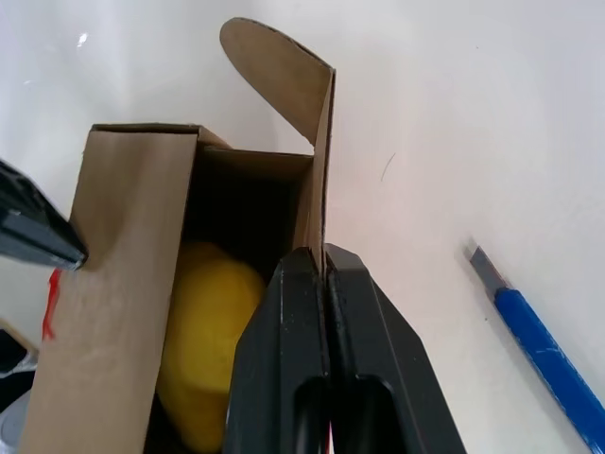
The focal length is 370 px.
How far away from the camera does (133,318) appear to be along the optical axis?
12.0 centimetres

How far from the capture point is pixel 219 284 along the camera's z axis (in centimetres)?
12.7

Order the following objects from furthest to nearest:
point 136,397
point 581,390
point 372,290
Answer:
point 581,390, point 136,397, point 372,290

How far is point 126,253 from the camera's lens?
12.5 centimetres

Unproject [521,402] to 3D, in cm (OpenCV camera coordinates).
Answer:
(10.5, 8.2, 17.1)

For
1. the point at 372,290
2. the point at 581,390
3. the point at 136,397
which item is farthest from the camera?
the point at 581,390

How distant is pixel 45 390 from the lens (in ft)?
0.414

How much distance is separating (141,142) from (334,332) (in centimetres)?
10.0

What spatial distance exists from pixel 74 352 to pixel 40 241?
4.1cm

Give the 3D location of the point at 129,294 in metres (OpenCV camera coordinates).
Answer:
(-0.055, 0.022, 0.122)

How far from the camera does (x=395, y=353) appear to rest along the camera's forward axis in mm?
61

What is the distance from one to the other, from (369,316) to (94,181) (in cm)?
11.8

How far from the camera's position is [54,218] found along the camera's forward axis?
0.450 ft

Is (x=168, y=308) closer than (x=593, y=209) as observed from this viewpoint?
Yes

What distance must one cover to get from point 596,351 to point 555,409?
3.2 centimetres

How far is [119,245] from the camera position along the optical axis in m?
0.126

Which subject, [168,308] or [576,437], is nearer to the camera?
[168,308]

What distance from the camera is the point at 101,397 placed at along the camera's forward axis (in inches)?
4.65

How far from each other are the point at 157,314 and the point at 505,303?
15.6 centimetres

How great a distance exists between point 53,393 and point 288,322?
0.110m

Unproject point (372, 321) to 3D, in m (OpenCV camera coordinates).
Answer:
(0.013, 0.016, 0.064)

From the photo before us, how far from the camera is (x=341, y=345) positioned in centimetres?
6.1

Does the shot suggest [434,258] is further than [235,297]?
Yes
